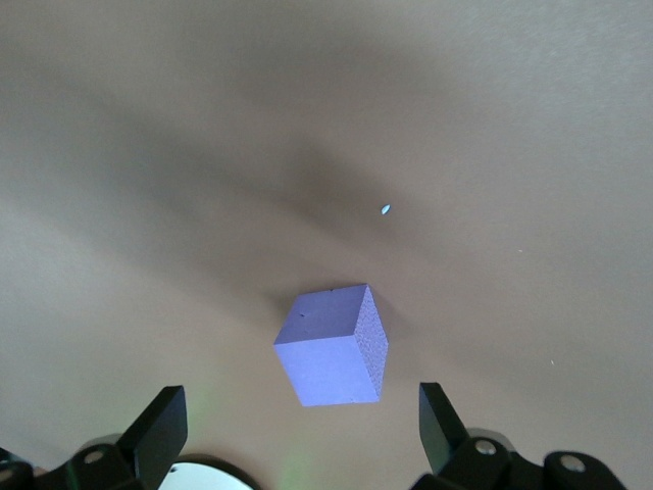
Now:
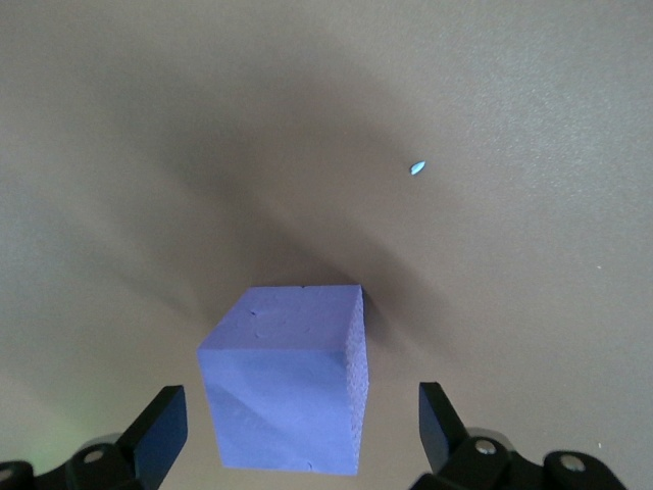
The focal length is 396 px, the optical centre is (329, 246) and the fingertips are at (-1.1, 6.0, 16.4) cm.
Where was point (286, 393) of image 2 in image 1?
[328, 362]
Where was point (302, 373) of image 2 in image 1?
[334, 350]
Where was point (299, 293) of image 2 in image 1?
[329, 295]
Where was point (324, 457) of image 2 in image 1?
[358, 394]
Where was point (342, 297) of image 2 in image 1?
[355, 296]
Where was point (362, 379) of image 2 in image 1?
[379, 343]
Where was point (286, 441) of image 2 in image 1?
[334, 387]
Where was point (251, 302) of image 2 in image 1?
[300, 307]
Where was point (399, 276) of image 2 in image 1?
[391, 274]
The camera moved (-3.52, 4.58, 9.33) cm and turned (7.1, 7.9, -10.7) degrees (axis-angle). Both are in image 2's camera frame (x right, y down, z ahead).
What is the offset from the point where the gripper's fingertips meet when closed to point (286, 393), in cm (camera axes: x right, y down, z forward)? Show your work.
In image 1: (328, 362)
Lens distortion: small
With the camera's turn undone = (328, 362) rotated by (-7.1, -7.9, 10.7) degrees = (244, 412)
Parallax in x = 244 - 286 = -42 px
Pixels from centre = 244 - 329 = -85 px
Depth = (focal length * move right - pixels from centre * move ahead) / parallax = (396 * (-3.52) - (-85) * 9.33) / (-42) = (-1393.92 - (-793.05)) / (-42) = -600.87 / (-42) = 14.3 cm
Right of the camera = (x - centre x) * depth / focal length = (286 - 329) * 14.3 / 396 = -1.6 cm
Down from the camera = (y - centre y) * depth / focal length = (393 - 246) * 14.3 / 396 = 5.3 cm
Offset = (right, down, depth) - fingertips = (-1.6, 5.3, 14.3) - (-1.1, 6.0, 16.4) = (-0.5, -0.7, -2.1) cm
Between the fingers? yes
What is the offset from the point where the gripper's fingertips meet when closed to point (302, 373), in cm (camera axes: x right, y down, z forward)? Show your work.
In image 1: (334, 350)
Lens distortion: small
With the camera's turn undone = (334, 350) rotated by (-7.1, -7.9, 10.7) degrees = (253, 400)
Parallax in x = 253 - 302 = -49 px
Pixels from centre = 253 - 329 = -76 px
Depth = (focal length * move right - pixels from centre * move ahead) / parallax = (396 * (-3.52) - (-76) * 9.33) / (-49) = (-1393.92 - (-709.08)) / (-49) = -684.84 / (-49) = 14.0 cm
Right of the camera = (x - centre x) * depth / focal length = (302 - 329) * 14.0 / 396 = -1.0 cm
Down from the camera = (y - centre y) * depth / focal length = (373 - 246) * 14.0 / 396 = 4.5 cm
Offset = (right, down, depth) - fingertips = (-1.0, 4.5, 14.0) - (-1.1, 6.0, 16.4) = (0.1, -1.5, -2.4) cm
Between the fingers? maybe
